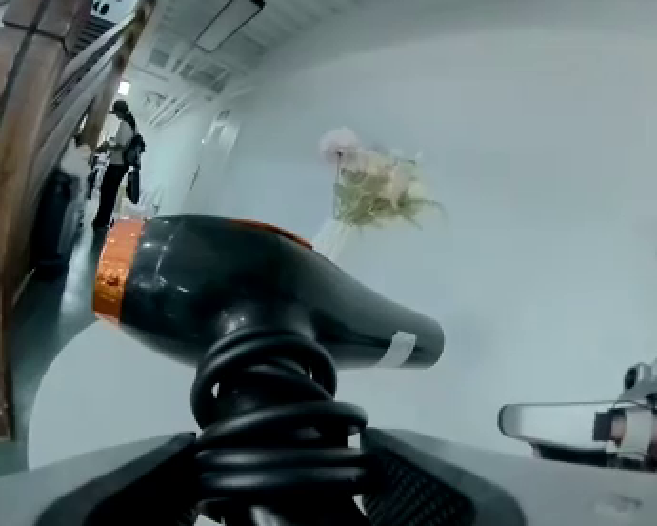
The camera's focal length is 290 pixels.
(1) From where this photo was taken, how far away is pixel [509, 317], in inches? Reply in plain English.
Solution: Measured from the camera, pixel [509, 317] is 32.5 inches away.
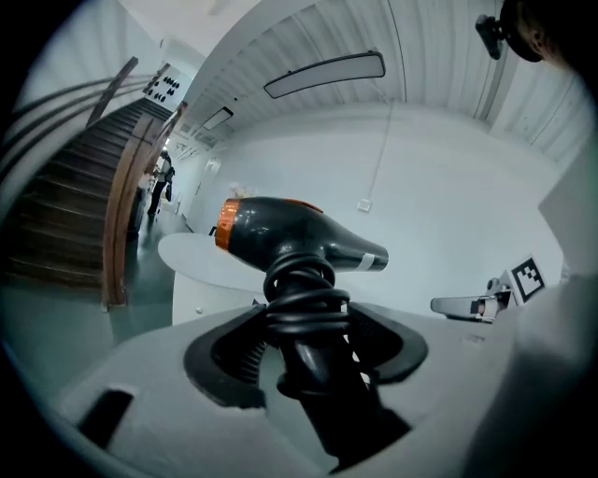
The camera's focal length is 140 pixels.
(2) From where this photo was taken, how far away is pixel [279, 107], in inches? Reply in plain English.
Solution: Measured from the camera, pixel [279, 107] is 65.2 inches away.
